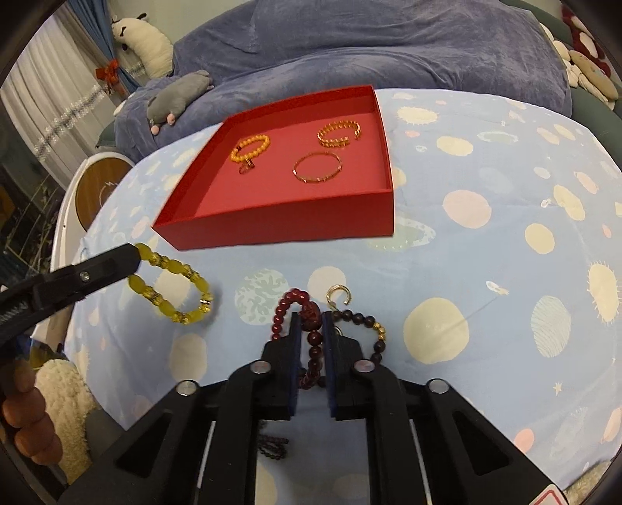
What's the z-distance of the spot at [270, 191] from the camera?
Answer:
26.4 cm
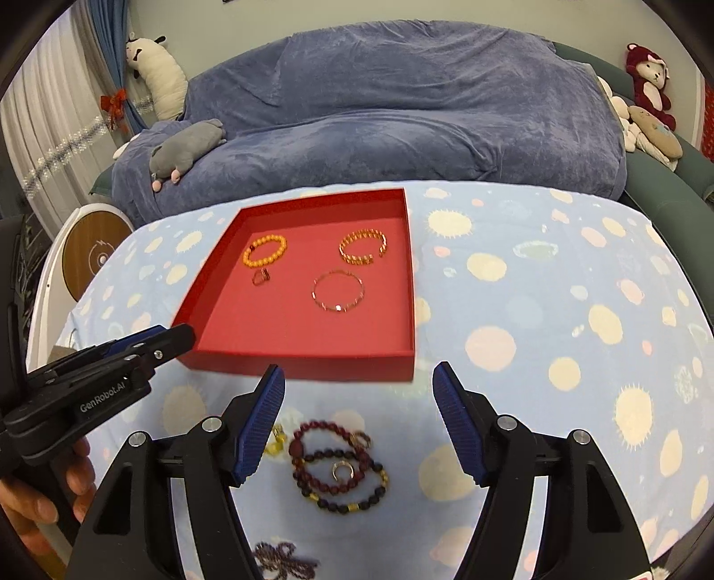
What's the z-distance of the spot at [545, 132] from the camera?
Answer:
67.7 cm
